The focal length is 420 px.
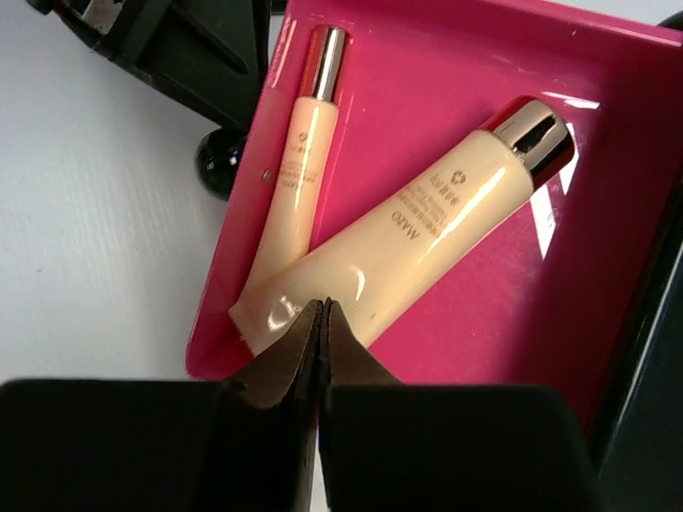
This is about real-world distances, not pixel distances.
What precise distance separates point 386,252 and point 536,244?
65mm

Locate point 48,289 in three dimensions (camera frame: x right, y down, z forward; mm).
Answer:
(-195, 18, 275)

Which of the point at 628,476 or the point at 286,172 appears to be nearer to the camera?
the point at 628,476

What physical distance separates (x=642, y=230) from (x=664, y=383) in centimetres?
5.0

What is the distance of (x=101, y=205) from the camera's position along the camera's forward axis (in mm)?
273

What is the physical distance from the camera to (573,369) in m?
0.15

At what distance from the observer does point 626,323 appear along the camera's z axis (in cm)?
13.0

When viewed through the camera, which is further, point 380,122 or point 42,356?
point 42,356

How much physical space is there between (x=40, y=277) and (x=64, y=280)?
0.050 feet

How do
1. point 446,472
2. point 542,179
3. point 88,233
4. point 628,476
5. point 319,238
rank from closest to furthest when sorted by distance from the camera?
1. point 446,472
2. point 628,476
3. point 542,179
4. point 319,238
5. point 88,233

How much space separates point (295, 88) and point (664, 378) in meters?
0.16

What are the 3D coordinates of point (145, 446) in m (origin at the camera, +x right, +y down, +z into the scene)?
(-0.014, 0.014, 0.031)

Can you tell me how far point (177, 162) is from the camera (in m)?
0.28

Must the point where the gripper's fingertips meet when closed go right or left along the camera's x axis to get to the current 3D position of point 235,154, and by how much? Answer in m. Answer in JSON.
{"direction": "left", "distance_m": 0.042}

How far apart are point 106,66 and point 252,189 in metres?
0.18

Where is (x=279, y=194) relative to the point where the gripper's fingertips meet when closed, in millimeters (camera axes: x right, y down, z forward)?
(-19, -44, 22)

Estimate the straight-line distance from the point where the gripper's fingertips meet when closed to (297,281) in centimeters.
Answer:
1.8

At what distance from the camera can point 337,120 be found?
0.584 feet

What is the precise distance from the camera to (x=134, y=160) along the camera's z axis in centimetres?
27.2

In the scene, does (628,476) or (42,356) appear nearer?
(628,476)

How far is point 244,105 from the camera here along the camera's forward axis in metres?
0.17

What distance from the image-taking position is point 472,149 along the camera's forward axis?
6.16 inches

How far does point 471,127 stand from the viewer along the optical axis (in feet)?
0.56

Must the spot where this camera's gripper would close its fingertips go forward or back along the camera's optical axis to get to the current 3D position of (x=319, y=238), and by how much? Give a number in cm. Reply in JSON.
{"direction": "forward", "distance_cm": 3.4}

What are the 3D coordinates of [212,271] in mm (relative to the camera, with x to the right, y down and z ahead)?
(-50, 3, 161)

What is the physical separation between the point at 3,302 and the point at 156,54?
230 mm

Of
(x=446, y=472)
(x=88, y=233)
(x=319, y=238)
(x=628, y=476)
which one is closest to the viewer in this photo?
(x=446, y=472)
